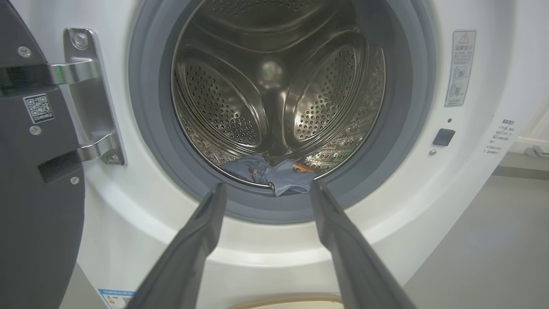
In camera coordinates, the spot at pixel (40, 116) has a depth of 14.6 centimeters.
Straight-line distance, the spot at pixel (90, 72) to the spot at pixel (492, 34): 38.2 centimeters.
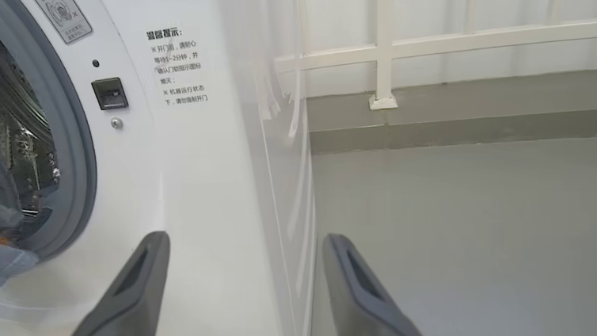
In camera coordinates, the spot at pixel (83, 97) has a depth of 23.8 centimeters.
Straight-line distance, the spot at pixel (497, 261) to the spot at pixel (127, 198): 54.8 centimeters.
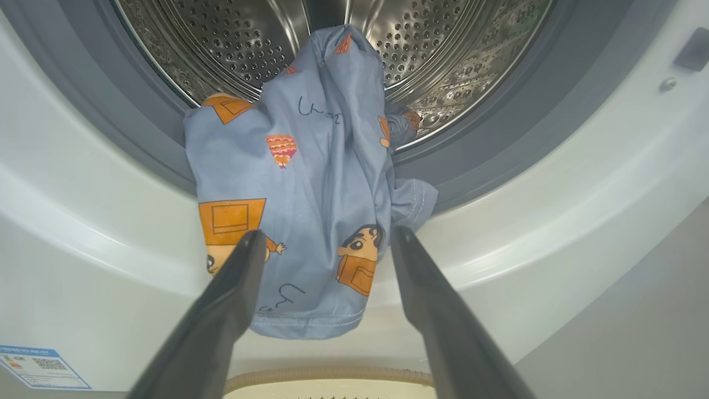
In camera coordinates, the spot at pixel (282, 192) has a depth of 18.3 centimeters.
Straight-line distance, the spot at pixel (296, 216) to the spot at pixel (519, 270): 18.7 centimeters.
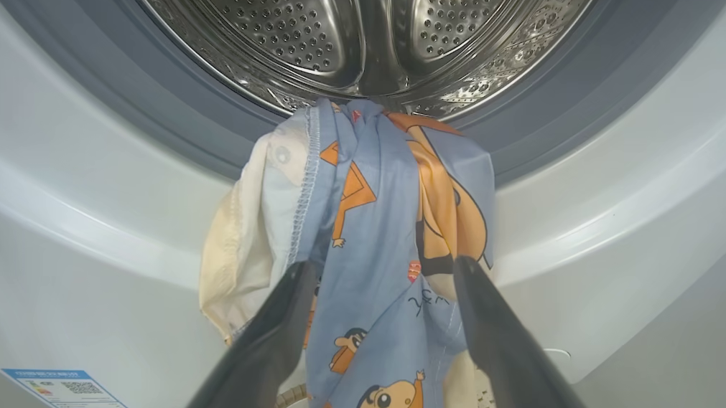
In camera coordinates, the spot at pixel (426, 240) has a depth of 18.7 centimeters.
Straight-line distance, the spot at pixel (123, 133) to the spot at pixel (626, 84): 26.7 centimeters.
